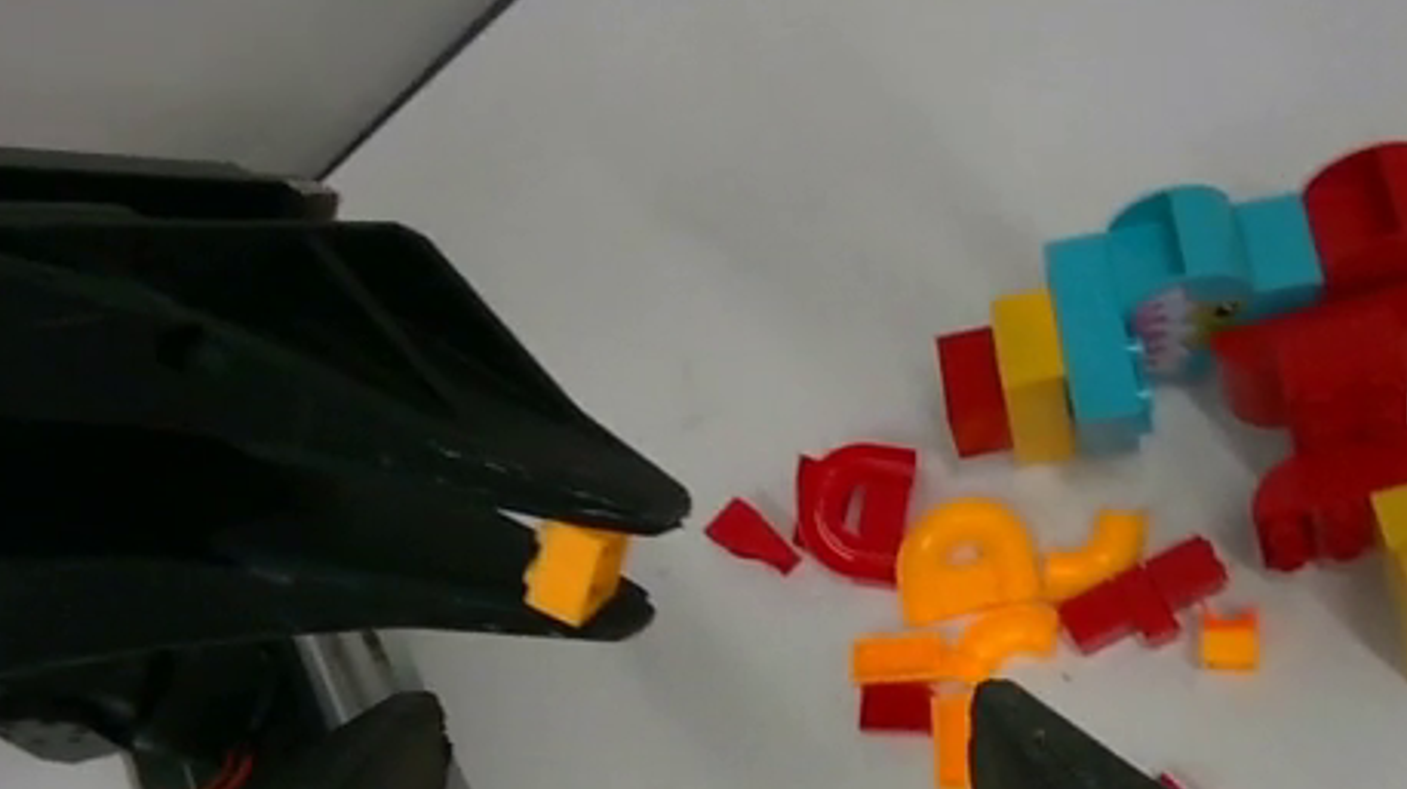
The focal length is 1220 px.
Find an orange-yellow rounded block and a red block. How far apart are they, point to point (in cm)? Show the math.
Orange-yellow rounded block: at (966, 554), depth ≈ 42.5 cm
Red block: at (972, 385), depth ≈ 39.0 cm
Offset in the image plane ≈ 5.4 cm
Depth offset = 42.5 - 39.0 = 3.5 cm
Distance = sqrt(offset in the image plane^2 + depth offset^2) = sqrt(5.4^2 + 3.5^2) = 6.4 cm
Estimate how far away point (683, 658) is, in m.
0.46
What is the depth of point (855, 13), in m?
0.52
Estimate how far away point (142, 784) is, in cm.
55.9
